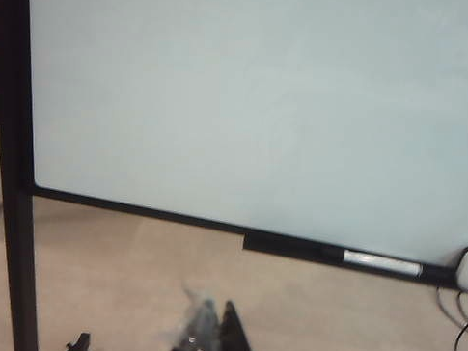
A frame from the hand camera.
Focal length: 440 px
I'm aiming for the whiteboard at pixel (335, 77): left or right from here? That's right.
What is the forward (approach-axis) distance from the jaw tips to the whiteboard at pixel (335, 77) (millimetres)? 425 millimeters forward.
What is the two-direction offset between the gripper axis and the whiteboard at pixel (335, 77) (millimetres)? It's 95 millimeters right and 104 millimeters down.
